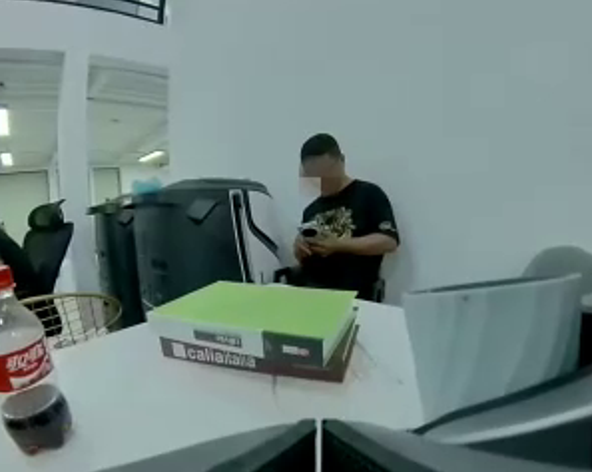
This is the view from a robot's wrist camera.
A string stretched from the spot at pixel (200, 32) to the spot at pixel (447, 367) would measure 2.914 metres.
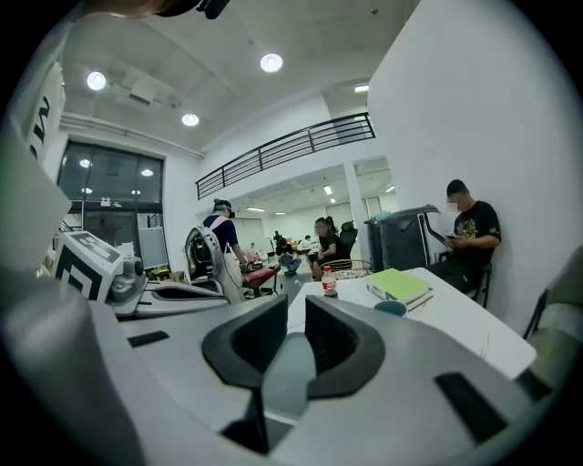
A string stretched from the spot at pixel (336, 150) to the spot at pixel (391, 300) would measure 3.313 metres.
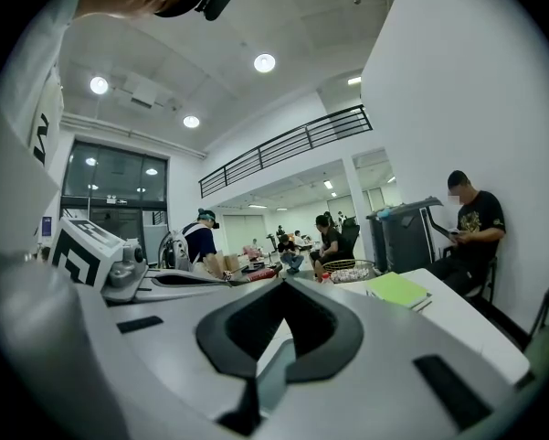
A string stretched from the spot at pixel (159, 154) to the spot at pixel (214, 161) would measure 2.176 metres.
